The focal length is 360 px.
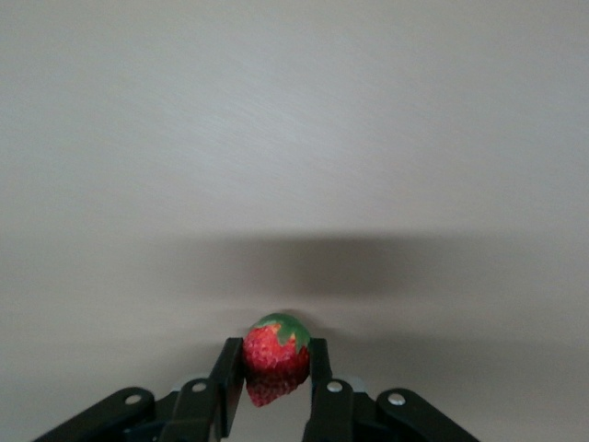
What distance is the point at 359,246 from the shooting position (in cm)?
16.7

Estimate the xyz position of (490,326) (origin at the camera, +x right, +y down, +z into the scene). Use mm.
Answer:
(93, 49, 170)

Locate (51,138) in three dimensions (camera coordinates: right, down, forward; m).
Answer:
(-0.116, -0.041, 0.167)

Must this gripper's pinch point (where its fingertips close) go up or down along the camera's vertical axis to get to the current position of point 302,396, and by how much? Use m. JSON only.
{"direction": "down", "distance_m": 0.022}

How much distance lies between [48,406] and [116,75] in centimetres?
16.7

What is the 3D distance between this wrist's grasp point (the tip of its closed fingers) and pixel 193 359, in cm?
4.2

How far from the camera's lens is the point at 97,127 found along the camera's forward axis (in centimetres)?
16.6

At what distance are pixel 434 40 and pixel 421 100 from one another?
27 millimetres

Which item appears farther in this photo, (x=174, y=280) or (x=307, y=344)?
(x=174, y=280)

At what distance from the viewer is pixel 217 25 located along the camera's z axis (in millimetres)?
160

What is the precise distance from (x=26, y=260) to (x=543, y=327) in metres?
0.252

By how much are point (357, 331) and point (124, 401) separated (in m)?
0.104

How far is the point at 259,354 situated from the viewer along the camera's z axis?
141 millimetres

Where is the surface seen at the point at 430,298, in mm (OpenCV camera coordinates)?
(63, 35, 169)

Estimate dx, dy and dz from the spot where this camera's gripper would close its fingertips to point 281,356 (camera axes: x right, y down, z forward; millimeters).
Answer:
(4, -10, -24)

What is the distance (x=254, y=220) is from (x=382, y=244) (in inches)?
2.40

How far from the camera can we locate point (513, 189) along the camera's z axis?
0.536ft

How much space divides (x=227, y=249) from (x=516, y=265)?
13.6cm

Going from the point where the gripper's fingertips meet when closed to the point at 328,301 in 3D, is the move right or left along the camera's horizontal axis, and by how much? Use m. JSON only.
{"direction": "right", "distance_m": 0.025}

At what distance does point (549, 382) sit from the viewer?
0.562 ft

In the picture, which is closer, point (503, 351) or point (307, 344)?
point (307, 344)

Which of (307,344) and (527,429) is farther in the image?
(527,429)

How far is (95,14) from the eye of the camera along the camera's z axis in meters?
0.161

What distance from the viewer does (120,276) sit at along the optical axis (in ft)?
0.564

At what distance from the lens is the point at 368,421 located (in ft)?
0.351
